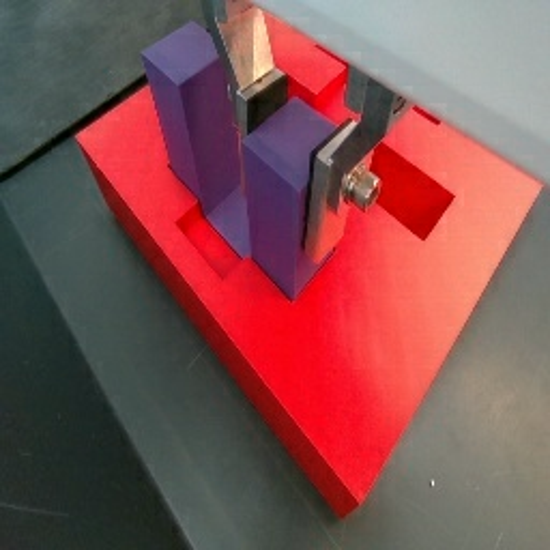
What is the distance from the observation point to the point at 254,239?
165 mm

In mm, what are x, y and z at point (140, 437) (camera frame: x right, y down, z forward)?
(-72, 67, 187)

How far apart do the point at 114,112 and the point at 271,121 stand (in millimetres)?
142

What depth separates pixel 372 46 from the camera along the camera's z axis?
0.224 ft

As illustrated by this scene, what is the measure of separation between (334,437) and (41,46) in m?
0.33

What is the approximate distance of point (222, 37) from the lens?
4.87 inches

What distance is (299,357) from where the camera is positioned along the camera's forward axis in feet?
0.49

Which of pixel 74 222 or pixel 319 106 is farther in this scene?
pixel 74 222

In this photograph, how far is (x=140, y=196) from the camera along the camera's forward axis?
193 millimetres

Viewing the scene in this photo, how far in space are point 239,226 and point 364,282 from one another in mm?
77

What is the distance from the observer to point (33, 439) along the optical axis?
0.437ft

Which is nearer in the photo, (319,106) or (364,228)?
(364,228)

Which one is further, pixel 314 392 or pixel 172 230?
pixel 172 230

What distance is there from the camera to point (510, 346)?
0.20 meters

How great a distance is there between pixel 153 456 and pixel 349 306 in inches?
4.78

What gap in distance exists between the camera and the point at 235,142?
20.0 cm

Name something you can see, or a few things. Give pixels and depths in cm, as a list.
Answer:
- board (364,346): 15.0 cm

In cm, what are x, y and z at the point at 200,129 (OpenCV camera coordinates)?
(-3.5, -5.7, 17.4)
